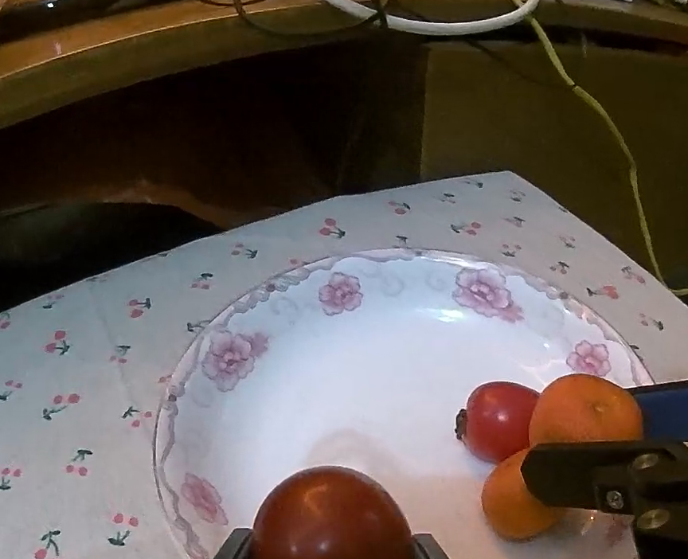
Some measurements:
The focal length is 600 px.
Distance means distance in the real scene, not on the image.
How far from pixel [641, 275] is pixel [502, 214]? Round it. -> roughly 4 inches
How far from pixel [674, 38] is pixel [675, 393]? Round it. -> roughly 16 inches
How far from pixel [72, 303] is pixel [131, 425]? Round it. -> roughly 4 inches
